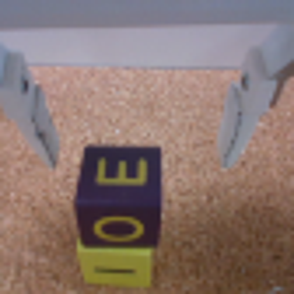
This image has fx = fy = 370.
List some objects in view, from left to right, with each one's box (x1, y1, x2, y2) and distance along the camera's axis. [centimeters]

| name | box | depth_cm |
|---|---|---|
| yellow letter block | [77, 242, 154, 287] | 17.8 |
| dark purple letter block | [77, 147, 161, 248] | 15.3 |

